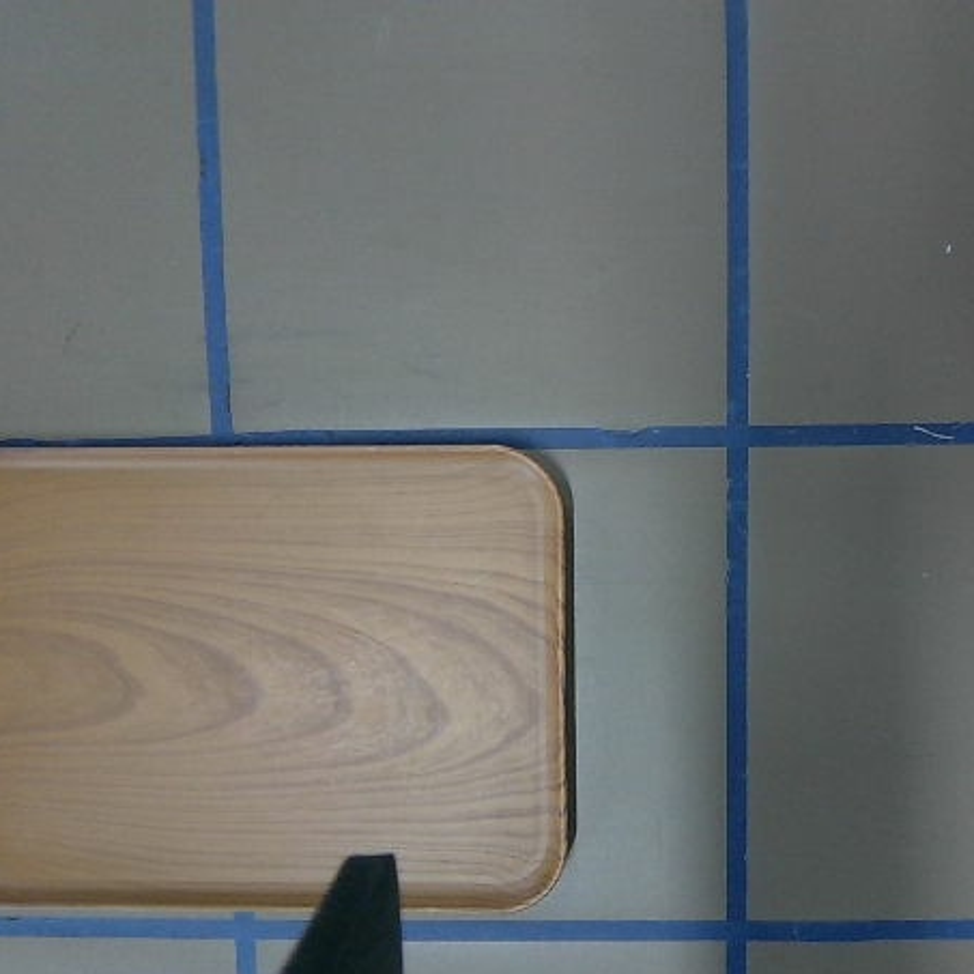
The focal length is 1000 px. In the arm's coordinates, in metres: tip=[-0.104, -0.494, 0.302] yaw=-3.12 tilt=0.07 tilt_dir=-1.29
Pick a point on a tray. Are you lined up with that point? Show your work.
Tray: at (222, 671)
Where the gripper would land: (663, 612)
Offset right in the picture ≈ -0.214 m
Offset up in the picture ≈ -0.024 m
Picture right, in the arm's axes = (cos(yaw), sin(yaw)) = (cos(-3.12), sin(-3.12)) = (-1.000, -0.022)
Picture up, in the arm's axes = (-sin(yaw), cos(yaw)) = (0.022, -1.000)
Move = offset right × picture right + offset up × picture up = -0.214 × (-1.000, -0.022) + (-0.024) × (0.022, -1.000) = (0.213, 0.029) m
New position = tip + move = (-0.104, -0.494) + (0.213, 0.029) = (0.109, -0.465) m
Length of the move = √(0.213² + 0.029²) = 0.215 m
Lined up (within 0.02 m)? 0.215 ≥ 0.02, so no
